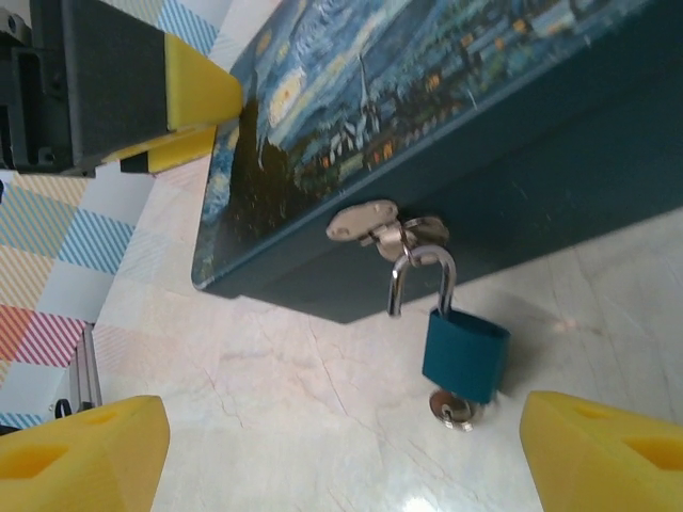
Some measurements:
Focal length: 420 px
### What's the distance between the painted box seen at (480, 181) and the table seen at (267, 405)?
[A] 32 centimetres
[B] 18 centimetres
B

### What's the distance between point (102, 150) and point (448, 386)?
[A] 14 centimetres
[B] 9 centimetres
A

### What's the distance between point (133, 137) and point (564, 362)?
[A] 16 centimetres
[B] 2 centimetres
[C] 4 centimetres
[D] 8 centimetres
A

### What's the distance between point (145, 17) and point (97, 105)?
[A] 123 centimetres
[B] 59 centimetres
B

